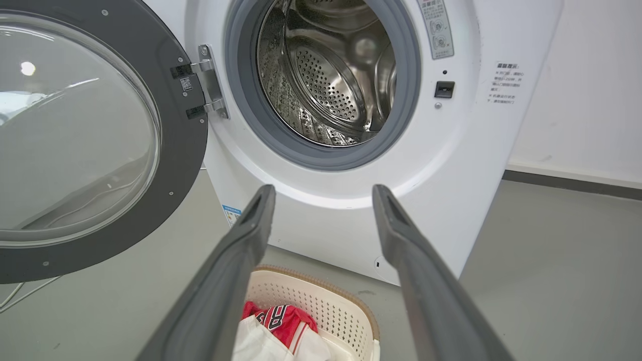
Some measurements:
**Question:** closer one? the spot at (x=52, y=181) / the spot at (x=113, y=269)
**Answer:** the spot at (x=52, y=181)

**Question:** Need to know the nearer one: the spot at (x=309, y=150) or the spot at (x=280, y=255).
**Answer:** the spot at (x=309, y=150)

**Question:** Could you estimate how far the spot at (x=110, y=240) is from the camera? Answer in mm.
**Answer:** about 432 mm

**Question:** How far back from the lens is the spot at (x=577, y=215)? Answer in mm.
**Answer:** about 745 mm

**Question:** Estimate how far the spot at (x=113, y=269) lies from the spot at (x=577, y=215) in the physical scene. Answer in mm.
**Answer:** about 1444 mm

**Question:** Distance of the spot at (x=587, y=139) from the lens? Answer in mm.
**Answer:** about 747 mm

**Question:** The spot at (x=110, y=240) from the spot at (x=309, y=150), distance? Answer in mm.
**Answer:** about 402 mm

